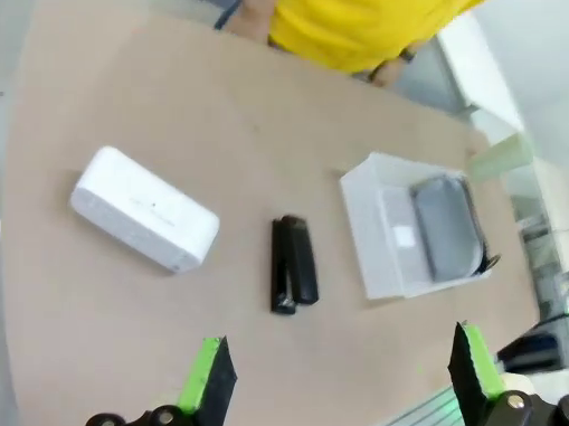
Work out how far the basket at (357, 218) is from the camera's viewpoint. Roughly 59.4 centimeters.
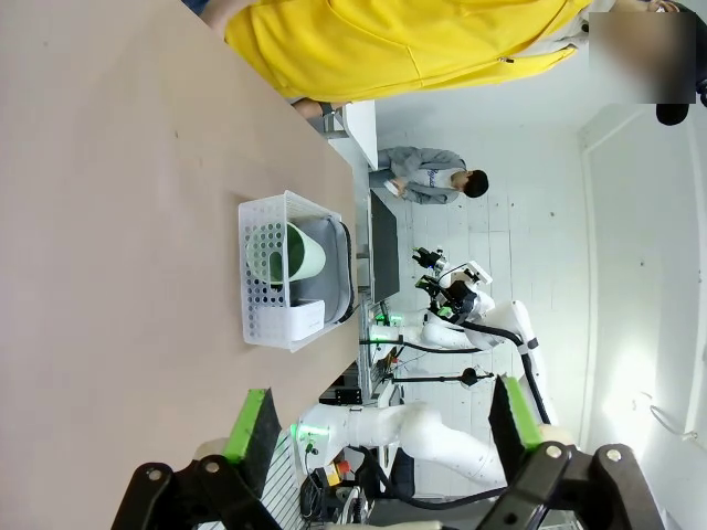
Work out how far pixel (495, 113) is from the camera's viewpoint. Roughly 353.4 centimeters.
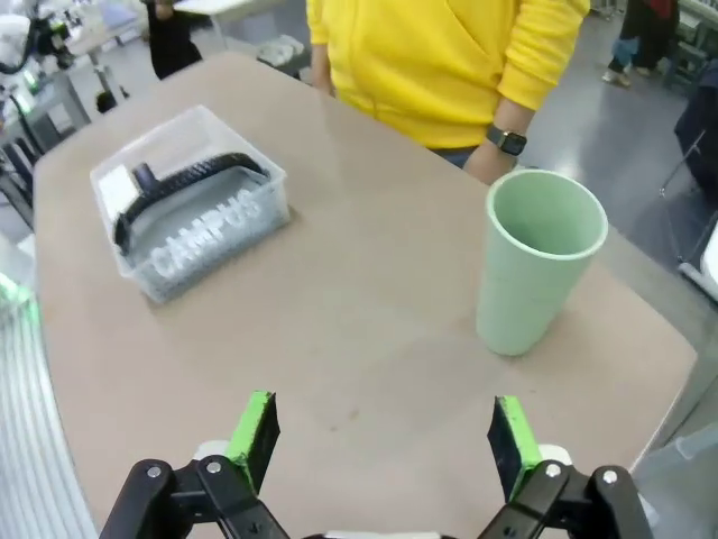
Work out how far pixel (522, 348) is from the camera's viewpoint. Roughly 28.6 centimeters.
